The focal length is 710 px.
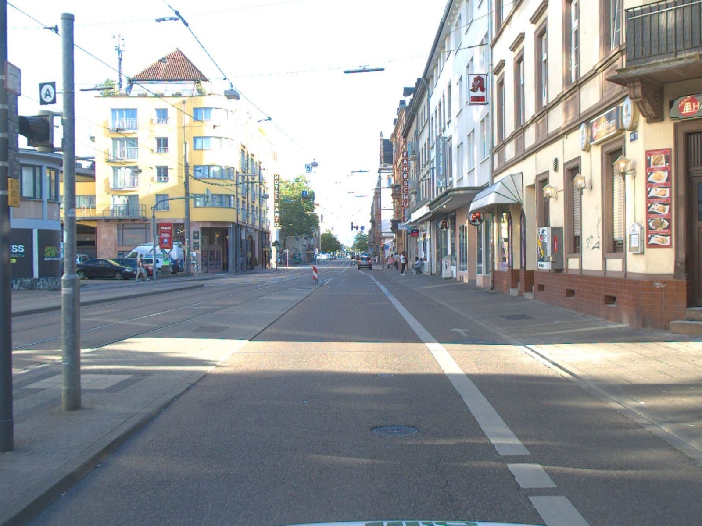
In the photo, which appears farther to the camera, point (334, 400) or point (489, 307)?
point (489, 307)

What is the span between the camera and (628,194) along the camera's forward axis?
13.2 m

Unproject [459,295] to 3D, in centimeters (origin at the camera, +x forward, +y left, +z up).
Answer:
(2567, -396, -111)

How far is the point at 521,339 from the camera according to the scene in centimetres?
1254

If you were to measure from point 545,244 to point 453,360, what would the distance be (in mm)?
8753

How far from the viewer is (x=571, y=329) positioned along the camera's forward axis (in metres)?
13.3

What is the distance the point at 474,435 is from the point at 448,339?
6296 millimetres

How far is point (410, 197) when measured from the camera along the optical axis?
67713 millimetres

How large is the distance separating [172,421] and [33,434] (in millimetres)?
1159

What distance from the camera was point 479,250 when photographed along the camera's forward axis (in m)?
30.4

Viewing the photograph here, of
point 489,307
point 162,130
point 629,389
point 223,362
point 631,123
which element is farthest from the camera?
point 162,130

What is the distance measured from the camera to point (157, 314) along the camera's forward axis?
2104 centimetres

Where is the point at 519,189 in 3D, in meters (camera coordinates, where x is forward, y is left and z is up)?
(21.77, -5.24, 2.18)

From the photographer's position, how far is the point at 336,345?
11.9 metres

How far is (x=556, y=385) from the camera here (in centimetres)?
823

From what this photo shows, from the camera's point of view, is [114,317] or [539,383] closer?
[539,383]

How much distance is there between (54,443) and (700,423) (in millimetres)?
5577

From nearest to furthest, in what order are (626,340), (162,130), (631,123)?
1. (626,340)
2. (631,123)
3. (162,130)

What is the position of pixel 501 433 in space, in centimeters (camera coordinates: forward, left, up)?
(611, -131, -141)

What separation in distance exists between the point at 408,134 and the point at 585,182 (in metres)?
55.2

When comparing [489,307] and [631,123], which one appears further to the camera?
[489,307]

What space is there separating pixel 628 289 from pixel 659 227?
1383mm

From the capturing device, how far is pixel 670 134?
12.1 m
